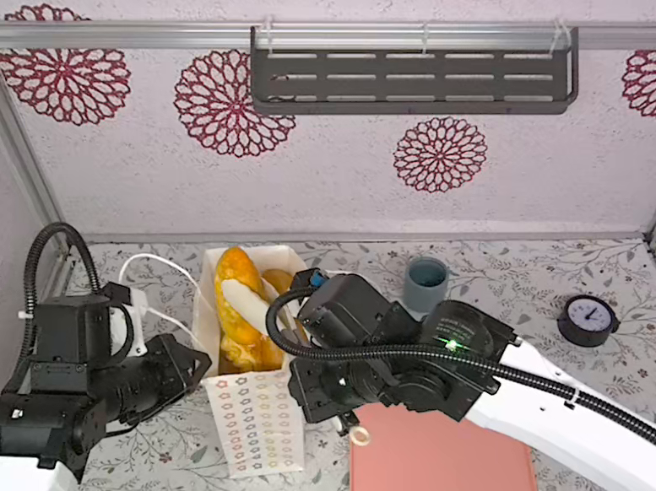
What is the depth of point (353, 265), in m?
1.199
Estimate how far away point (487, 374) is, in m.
0.460
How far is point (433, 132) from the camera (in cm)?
111.2
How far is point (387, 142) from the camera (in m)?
1.127
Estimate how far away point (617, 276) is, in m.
1.181
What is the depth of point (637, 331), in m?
1.099
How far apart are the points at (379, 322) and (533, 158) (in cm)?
77.8
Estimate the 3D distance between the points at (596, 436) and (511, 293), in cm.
73.1
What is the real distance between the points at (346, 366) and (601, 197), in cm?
86.7
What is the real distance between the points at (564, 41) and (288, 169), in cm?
50.4
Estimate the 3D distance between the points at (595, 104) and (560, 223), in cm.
27.3
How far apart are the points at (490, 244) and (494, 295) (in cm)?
13.5
